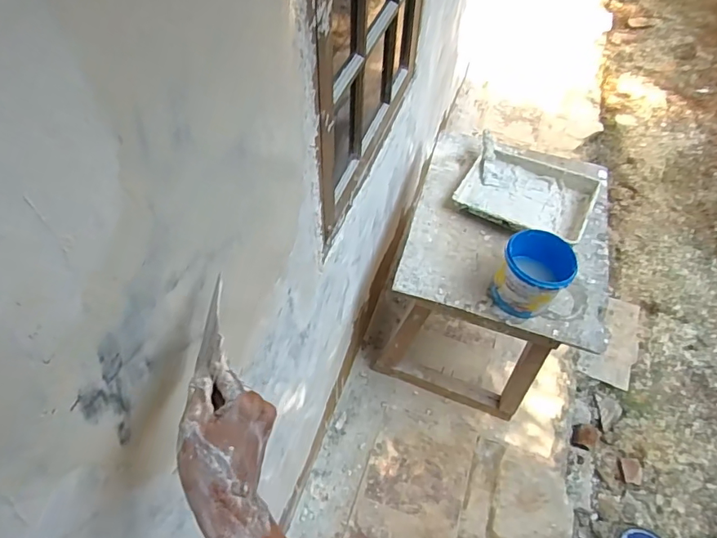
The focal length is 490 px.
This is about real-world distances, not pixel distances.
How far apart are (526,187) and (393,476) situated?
0.96 m

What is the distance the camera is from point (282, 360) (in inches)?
35.08

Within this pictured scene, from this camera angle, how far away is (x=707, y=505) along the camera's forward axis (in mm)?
1644

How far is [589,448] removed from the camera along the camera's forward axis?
5.692ft

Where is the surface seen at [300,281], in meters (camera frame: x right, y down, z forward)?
(-0.101, 0.022, 0.867)

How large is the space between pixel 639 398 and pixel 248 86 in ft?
6.25

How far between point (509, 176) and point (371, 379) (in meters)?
0.79

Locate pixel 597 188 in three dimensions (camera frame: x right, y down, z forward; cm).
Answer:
(69.6, -23.4, 144.1)

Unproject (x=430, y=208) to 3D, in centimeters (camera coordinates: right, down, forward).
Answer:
(20.6, -17.1, 141.2)

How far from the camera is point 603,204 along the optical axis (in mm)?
1472

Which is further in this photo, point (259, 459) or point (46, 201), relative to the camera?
point (259, 459)

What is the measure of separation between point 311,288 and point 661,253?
2.04 meters

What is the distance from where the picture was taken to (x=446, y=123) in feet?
8.17

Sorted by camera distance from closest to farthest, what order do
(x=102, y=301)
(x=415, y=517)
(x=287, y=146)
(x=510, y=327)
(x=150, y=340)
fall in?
(x=102, y=301), (x=150, y=340), (x=287, y=146), (x=510, y=327), (x=415, y=517)

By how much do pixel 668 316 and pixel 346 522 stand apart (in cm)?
157.7

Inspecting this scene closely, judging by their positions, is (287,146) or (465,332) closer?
(287,146)

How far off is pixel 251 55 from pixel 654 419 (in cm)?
193.7

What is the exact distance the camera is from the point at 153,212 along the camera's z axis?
1.309ft

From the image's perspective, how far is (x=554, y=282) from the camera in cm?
114.7

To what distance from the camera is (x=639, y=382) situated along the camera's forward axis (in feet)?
6.18

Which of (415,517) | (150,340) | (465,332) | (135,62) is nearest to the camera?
(135,62)

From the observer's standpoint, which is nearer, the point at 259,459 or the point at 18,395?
the point at 18,395

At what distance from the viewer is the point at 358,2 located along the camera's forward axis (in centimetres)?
78.3
